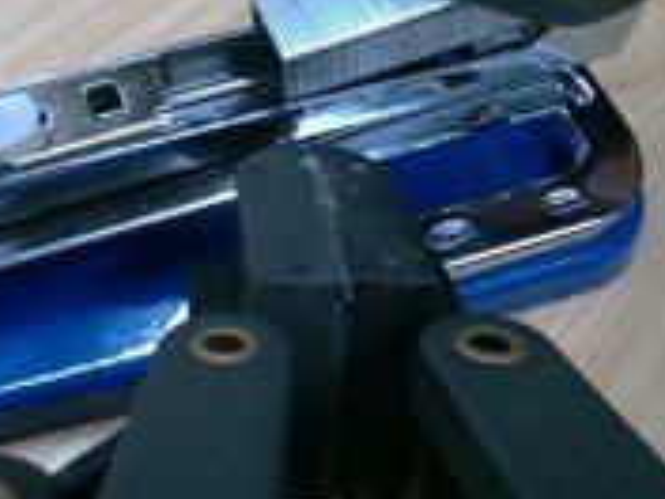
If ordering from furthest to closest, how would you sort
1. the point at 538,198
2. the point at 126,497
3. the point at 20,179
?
the point at 538,198
the point at 20,179
the point at 126,497

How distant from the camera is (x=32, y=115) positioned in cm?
9.3

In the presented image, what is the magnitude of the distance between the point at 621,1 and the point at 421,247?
0.142 ft

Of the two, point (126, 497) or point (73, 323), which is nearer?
point (126, 497)

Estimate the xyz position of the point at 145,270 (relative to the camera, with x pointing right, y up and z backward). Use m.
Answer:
(-0.025, -0.003, -0.109)

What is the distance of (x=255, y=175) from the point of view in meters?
0.081

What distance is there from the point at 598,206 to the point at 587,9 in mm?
34

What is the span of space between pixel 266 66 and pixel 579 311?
0.201ft

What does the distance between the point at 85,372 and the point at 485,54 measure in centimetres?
7.0

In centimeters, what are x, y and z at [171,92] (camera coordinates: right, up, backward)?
(-2.0, 2.0, -10.1)

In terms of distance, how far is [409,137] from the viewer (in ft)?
0.374

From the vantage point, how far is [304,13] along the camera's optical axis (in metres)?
0.100

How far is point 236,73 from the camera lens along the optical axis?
0.104 metres

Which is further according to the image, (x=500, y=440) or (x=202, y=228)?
(x=202, y=228)

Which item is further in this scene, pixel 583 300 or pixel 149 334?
pixel 583 300

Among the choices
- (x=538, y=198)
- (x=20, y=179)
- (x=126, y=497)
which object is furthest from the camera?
(x=538, y=198)

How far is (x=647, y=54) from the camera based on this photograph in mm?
161

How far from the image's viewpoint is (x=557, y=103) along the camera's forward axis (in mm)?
127

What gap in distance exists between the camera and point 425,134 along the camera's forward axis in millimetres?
115

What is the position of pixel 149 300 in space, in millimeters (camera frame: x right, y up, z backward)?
(-25, -7, -107)

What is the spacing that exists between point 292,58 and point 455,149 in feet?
0.111

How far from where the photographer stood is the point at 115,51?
5.68 inches

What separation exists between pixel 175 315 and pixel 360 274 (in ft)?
0.162
